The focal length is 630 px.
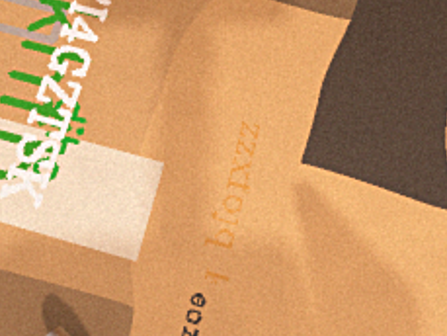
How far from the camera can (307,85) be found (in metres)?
0.210

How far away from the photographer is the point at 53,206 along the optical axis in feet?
0.612

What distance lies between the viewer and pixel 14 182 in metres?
0.187

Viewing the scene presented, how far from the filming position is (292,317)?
0.613 feet

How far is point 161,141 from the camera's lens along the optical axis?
197 millimetres

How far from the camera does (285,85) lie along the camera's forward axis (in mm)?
209
